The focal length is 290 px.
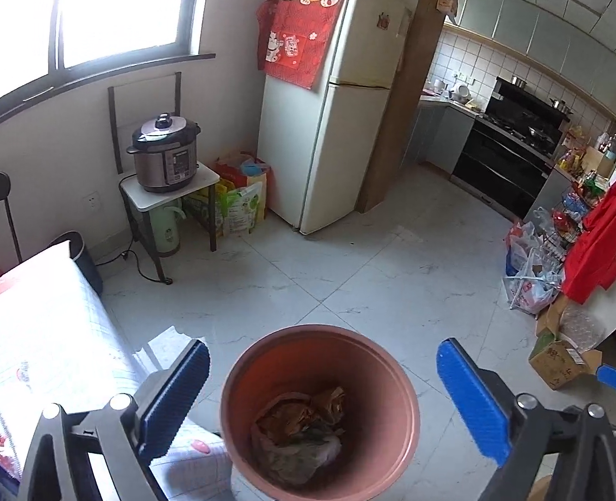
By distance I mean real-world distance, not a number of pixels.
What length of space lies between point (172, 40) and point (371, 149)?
4.269ft

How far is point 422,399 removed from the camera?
39.94 inches

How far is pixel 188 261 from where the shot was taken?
1.37 meters

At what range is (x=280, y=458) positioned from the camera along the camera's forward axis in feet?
1.33

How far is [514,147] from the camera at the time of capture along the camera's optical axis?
2080mm

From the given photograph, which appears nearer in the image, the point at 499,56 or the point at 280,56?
the point at 280,56

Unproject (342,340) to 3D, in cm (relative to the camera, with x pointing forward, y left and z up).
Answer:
(40.3, -5.1, -13.2)

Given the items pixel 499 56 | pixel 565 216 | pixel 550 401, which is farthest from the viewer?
pixel 499 56

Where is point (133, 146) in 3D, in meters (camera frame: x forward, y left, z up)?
(0.903, 0.680, 0.409)

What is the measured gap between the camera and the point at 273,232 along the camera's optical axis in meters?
1.64

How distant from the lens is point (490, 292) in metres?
1.57

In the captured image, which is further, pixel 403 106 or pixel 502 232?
pixel 502 232

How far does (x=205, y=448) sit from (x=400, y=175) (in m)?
2.66

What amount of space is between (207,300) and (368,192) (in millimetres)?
1200

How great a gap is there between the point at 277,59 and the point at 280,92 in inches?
6.93

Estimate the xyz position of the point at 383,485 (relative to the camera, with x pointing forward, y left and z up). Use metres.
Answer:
(0.242, -0.084, -0.276)

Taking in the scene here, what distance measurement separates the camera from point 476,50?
220.8 centimetres

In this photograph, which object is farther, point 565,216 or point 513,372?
point 565,216

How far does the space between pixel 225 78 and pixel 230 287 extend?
108.4 cm

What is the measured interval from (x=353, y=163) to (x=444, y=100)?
163.8 cm

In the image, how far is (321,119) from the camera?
1.19 m

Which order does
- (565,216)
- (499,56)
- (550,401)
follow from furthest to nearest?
1. (499,56)
2. (565,216)
3. (550,401)

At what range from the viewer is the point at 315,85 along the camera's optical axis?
1.12 metres
